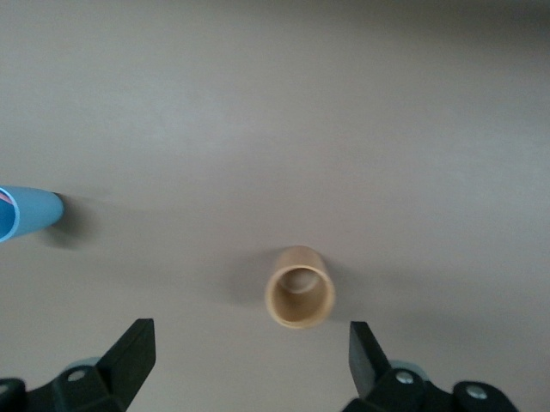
Query: Checking: how far is the spot at pixel (x=454, y=69) from my camera right now? No need to be exact.
Result: 19 inches
Query: how far away is the spot at pixel (x=499, y=204) from the camera in this shot
No need to be exact.
Result: 20 inches
Query: How far away from the viewer does the spot at pixel (x=413, y=17) sit? No need to be exact.
Result: 19 inches
Query: Estimate how far the spot at pixel (x=297, y=286) lies from the spot at pixel (x=455, y=57) in the physical scene. No need to be exact.
Result: 16 inches
Query: Are the camera and the spot at pixel (x=455, y=57) separated by more than 40 inches?
Result: No
Query: What's the z-distance of the spot at pixel (x=448, y=286) from the camera? No need to be exact.
Result: 20 inches
Query: What is the true 3D distance from the spot at pixel (x=413, y=17) to the spot at pixel (x=174, y=212)? No need to be exact.
Result: 18 inches
